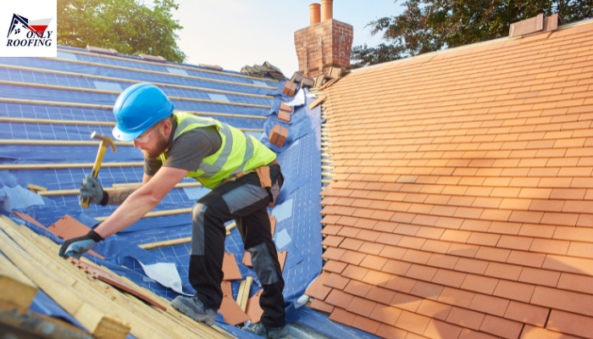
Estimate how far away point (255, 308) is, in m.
2.885
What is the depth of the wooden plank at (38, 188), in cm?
313.9
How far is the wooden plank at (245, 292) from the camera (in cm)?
305.8
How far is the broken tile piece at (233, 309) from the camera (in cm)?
270.5
